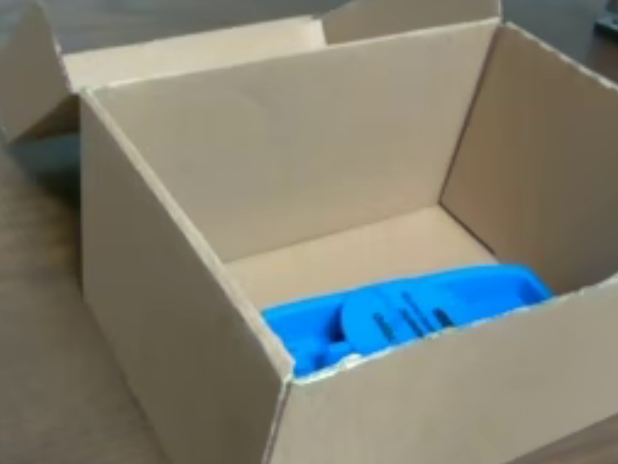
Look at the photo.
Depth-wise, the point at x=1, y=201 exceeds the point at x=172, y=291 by 0.133 meters.
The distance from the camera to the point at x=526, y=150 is 0.359 meters.
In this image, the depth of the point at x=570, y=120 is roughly 0.337 meters.
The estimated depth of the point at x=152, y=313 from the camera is 0.245 meters.
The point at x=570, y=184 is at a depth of 0.343 meters.
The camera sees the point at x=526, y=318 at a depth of 0.221 meters.
